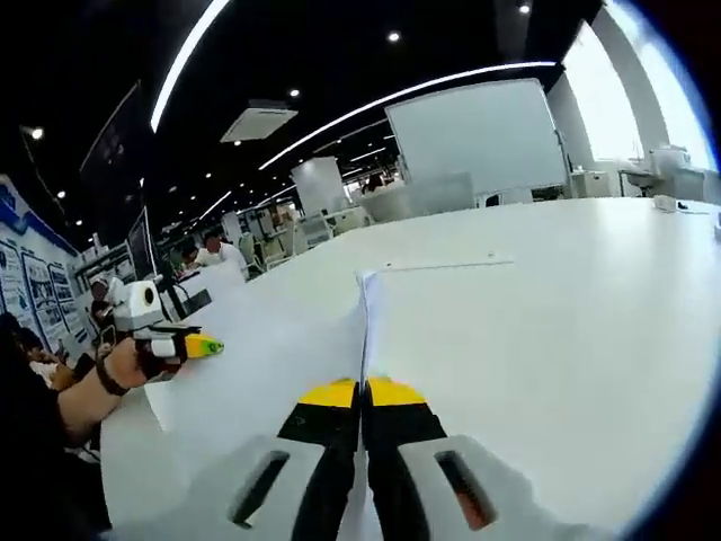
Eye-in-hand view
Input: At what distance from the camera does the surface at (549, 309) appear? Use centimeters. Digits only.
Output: 18.4
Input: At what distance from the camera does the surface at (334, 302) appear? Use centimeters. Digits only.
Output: 37.6
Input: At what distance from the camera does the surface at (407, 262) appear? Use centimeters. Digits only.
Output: 45.7
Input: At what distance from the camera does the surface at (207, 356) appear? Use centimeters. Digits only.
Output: 29.8
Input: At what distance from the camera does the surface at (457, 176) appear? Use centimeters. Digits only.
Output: 91.7
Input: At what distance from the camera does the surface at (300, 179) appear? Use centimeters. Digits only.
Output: 504.2
